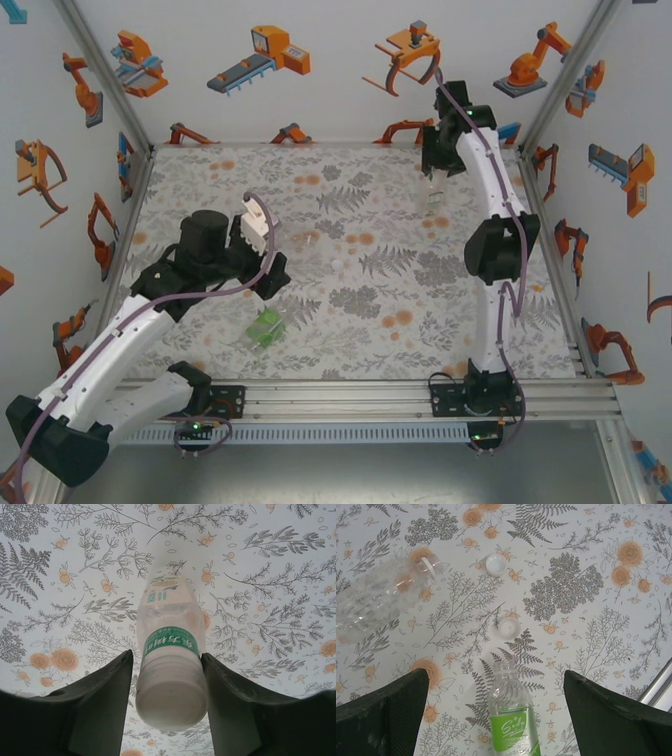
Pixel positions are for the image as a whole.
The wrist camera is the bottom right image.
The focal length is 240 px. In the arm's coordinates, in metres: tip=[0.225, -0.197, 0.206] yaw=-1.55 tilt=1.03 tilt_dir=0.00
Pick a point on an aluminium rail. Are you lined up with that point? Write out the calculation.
Aluminium rail: pixel (666, 674)
Going straight down, the gripper lands at: (493, 678)
Offset right in the image ≈ 0.259 m
Offset up in the image ≈ 0.005 m
Image right, in the arm's axes = (cos(yaw), sin(yaw)) = (cos(-1.55), sin(-1.55)) = (0.021, -1.000)
Image up, in the arm's axes = (-sin(yaw), cos(yaw)) = (1.000, 0.021)
Move = offset right * image right + offset up * image up = 0.259 * (0.021, -1.000) + 0.005 * (1.000, 0.021) = (0.010, -0.259) m
Target = tip + move = (0.225, -0.197) + (0.010, -0.259) = (0.235, -0.456) m
Distance to move = sqrt(0.010^2 + (-0.259)^2) = 0.259 m
Lined up (within 0.02 m)? 0.259 >= 0.02, so no
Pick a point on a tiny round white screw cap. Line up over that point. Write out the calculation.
Tiny round white screw cap: pixel (507, 626)
Going straight down, the gripper lands at: (493, 678)
Offset right in the image ≈ 0.023 m
Offset up in the image ≈ 0.076 m
Image right, in the arm's axes = (cos(yaw), sin(yaw)) = (cos(-1.55), sin(-1.55)) = (0.021, -1.000)
Image up, in the arm's axes = (-sin(yaw), cos(yaw)) = (1.000, 0.021)
Move = offset right * image right + offset up * image up = 0.023 * (0.021, -1.000) + 0.076 * (1.000, 0.021) = (0.076, -0.021) m
Target = tip + move = (0.225, -0.197) + (0.076, -0.021) = (0.301, -0.218) m
Distance to move = sqrt(0.076^2 + (-0.021)^2) = 0.079 m
Lined up before moving (within 0.02 m)? 0.079 >= 0.02, so no
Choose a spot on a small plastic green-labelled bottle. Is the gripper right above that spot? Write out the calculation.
Small plastic green-labelled bottle: pixel (513, 738)
Going straight down, the gripper lands at: (493, 678)
Offset right in the image ≈ 0.025 m
Offset up in the image ≈ -0.071 m
Image right, in the arm's axes = (cos(yaw), sin(yaw)) = (cos(-1.55), sin(-1.55)) = (0.021, -1.000)
Image up, in the arm's axes = (-sin(yaw), cos(yaw)) = (1.000, 0.021)
Move = offset right * image right + offset up * image up = 0.025 * (0.021, -1.000) + (-0.071) * (1.000, 0.021) = (-0.070, -0.026) m
Target = tip + move = (0.225, -0.197) + (-0.070, -0.026) = (0.155, -0.223) m
Distance to move = sqrt((-0.070)^2 + (-0.026)^2) = 0.075 m
Lined up (within 0.02 m)? 0.075 >= 0.02, so no
